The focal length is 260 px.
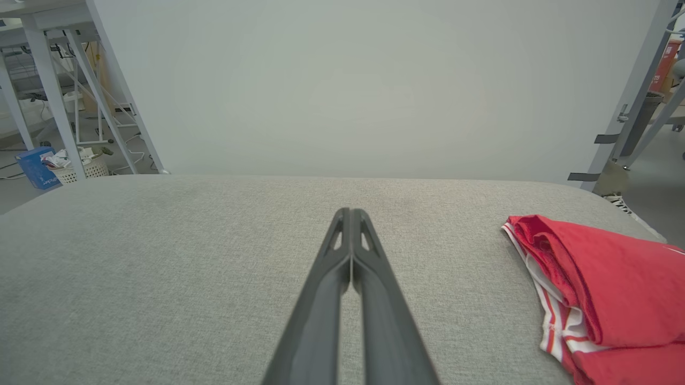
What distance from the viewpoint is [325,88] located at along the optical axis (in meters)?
0.601

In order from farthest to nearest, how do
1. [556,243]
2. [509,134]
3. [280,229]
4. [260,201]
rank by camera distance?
[509,134], [260,201], [280,229], [556,243]

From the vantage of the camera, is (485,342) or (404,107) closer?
(485,342)

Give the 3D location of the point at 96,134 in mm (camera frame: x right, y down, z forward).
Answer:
(-2166, -502, 2259)

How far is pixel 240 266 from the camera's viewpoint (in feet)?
0.953

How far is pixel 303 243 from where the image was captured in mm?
318

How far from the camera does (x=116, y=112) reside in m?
2.718

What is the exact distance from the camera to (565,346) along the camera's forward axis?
195 millimetres

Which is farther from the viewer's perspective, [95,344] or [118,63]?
[118,63]

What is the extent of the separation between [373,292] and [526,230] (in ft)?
0.897

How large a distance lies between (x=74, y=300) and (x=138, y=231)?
0.366 ft

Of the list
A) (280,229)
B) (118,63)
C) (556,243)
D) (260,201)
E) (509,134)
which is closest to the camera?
(556,243)

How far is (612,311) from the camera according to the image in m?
0.198

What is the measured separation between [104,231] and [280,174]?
0.436 m

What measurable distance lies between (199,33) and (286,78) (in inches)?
8.94

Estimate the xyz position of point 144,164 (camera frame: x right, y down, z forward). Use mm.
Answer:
(-1232, -167, 1624)

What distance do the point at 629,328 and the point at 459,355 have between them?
0.434ft

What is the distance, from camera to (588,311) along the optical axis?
0.663 feet

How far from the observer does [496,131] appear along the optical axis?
0.573m

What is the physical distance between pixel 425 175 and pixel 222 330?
556 millimetres

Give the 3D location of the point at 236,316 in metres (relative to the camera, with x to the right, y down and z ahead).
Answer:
(-0.096, 0.115, 0.240)

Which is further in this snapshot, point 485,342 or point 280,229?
point 280,229

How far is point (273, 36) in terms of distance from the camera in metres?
0.567
